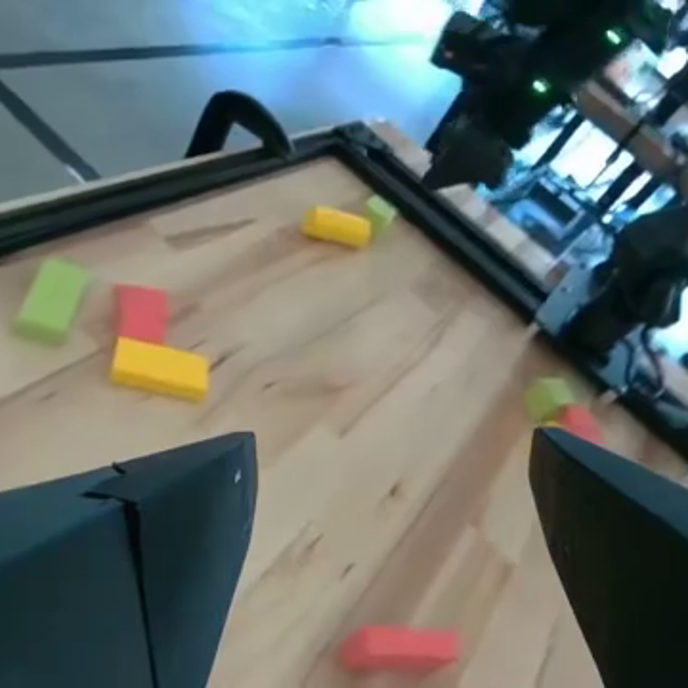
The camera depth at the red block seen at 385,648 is 0.335 m.
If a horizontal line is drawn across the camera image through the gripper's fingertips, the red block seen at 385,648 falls below it.
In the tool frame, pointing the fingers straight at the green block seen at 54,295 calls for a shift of 0.194 m left and 0.047 m down.
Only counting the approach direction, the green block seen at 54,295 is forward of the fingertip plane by 0.288 m.
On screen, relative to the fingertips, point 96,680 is lower.
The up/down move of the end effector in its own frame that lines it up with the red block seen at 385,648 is 0.211 m down.
